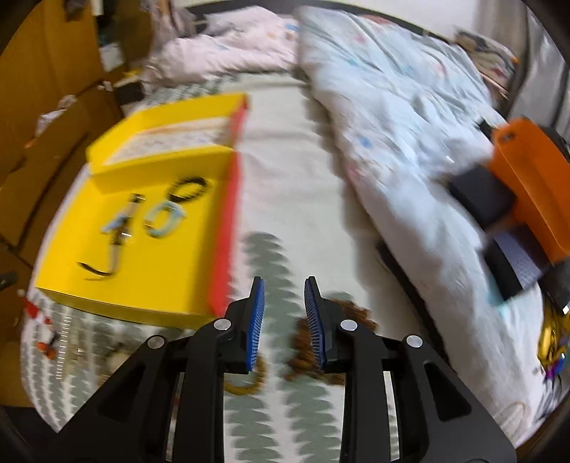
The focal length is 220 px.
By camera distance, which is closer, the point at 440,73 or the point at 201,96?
the point at 201,96

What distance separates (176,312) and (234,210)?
154 mm

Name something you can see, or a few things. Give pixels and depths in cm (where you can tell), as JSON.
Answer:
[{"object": "rumpled duvet", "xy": [392, 124], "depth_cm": 34.2}, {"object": "brown beaded bracelet", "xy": [302, 349]}]

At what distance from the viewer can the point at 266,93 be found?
0.592 meters

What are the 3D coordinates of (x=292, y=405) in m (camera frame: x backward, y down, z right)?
(-0.171, 0.178, 0.011)

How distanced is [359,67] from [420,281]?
0.846 m

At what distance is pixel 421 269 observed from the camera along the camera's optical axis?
207 mm

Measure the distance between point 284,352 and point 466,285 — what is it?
20.2 cm

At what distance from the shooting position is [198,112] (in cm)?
48.9

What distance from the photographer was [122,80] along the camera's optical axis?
102.2 centimetres

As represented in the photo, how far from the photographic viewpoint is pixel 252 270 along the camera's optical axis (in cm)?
25.7

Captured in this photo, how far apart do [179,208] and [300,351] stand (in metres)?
0.253

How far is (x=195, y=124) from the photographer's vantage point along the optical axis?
1.473 ft

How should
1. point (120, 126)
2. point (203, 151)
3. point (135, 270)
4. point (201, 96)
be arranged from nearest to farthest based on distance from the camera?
point (135, 270), point (203, 151), point (120, 126), point (201, 96)

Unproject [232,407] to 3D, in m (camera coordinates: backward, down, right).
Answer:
(-0.169, 0.185, -0.051)

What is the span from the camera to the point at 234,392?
6.91 inches

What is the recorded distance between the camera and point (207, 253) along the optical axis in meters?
0.267

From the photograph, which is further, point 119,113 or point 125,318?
point 119,113
